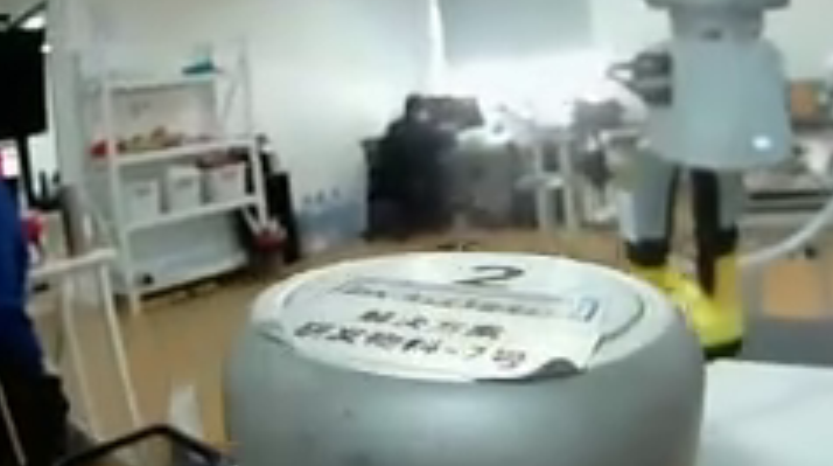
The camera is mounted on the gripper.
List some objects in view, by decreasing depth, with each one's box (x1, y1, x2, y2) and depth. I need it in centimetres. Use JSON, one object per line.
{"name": "black chair", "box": [364, 126, 458, 242], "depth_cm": 582.0}
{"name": "white shelving unit", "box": [80, 42, 266, 305], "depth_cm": 473.6}
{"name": "white desk", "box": [28, 249, 144, 438], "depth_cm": 181.8}

